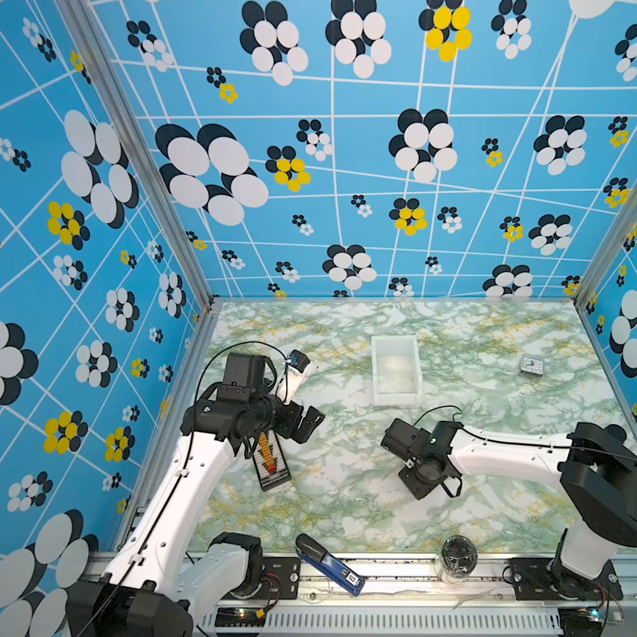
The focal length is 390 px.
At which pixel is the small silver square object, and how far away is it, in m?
(532, 364), 1.042 m
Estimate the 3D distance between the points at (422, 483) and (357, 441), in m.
0.21
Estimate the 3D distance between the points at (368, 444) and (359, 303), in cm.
46.5
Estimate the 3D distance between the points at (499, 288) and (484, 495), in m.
0.65
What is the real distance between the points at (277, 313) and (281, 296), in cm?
8.1
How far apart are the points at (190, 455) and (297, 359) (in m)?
0.25
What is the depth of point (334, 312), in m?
1.20
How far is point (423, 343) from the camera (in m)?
1.12
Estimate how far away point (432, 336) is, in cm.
113.9
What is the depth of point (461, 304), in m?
1.22
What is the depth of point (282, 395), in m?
0.71
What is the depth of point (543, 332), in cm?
114.2
